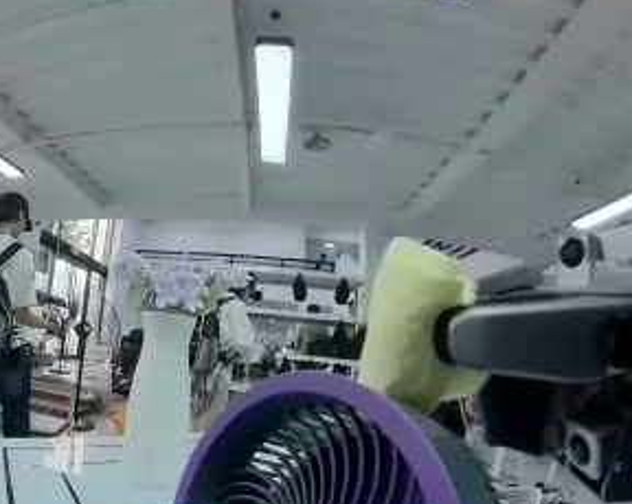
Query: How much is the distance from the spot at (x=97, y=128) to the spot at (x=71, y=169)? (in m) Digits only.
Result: 0.84
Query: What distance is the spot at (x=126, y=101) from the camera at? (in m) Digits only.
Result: 2.41
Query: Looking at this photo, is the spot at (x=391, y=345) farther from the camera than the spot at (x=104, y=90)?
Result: Nope
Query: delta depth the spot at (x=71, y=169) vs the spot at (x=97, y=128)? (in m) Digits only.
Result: 0.43
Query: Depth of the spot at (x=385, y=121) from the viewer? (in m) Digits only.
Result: 2.88
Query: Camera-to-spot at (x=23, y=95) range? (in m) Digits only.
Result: 2.00
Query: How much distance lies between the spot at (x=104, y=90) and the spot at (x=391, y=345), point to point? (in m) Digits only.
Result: 2.96
